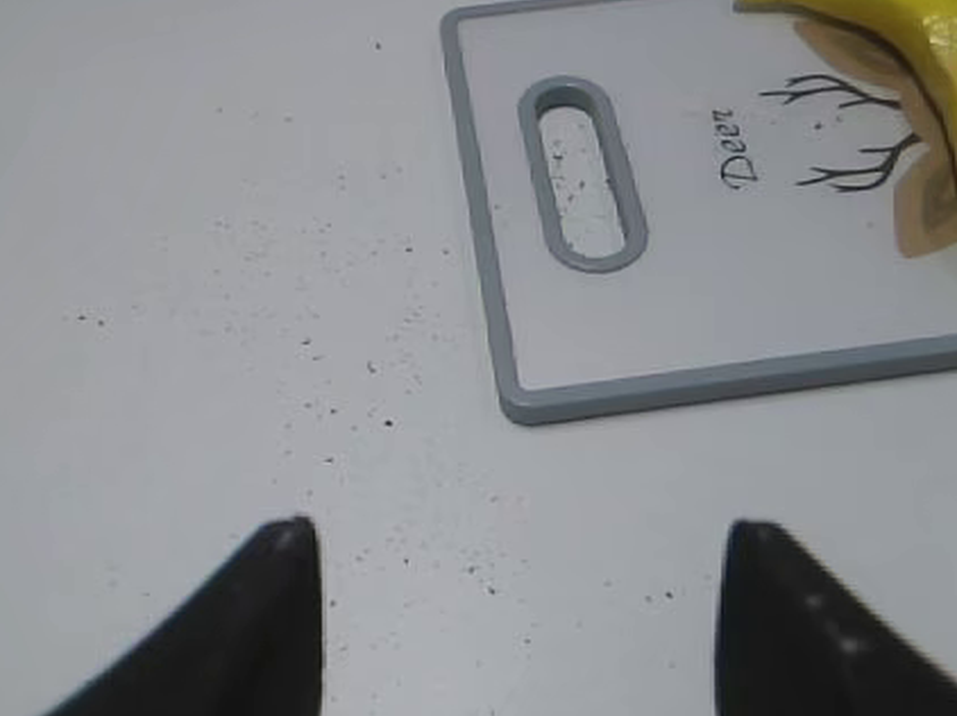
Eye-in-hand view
(1) What's the remaining forward stroke to the grey-rimmed board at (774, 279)? (in centimetres) Number only.
Solution: 29.3
(2) Right or left: which way to slide the gripper toward the grey-rimmed board?
Solution: right
